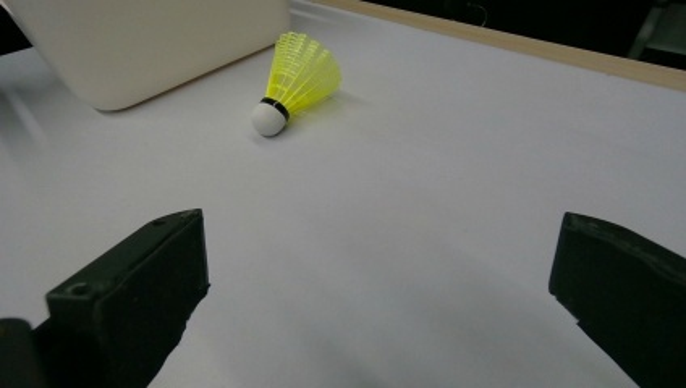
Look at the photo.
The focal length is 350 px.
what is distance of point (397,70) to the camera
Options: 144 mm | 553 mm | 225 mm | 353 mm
353 mm

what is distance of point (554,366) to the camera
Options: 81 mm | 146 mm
146 mm

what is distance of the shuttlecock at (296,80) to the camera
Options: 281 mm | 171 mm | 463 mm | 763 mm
281 mm

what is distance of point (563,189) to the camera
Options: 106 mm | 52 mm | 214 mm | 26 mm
214 mm

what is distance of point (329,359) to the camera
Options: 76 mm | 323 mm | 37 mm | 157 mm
157 mm

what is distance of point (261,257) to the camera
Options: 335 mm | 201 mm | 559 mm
201 mm

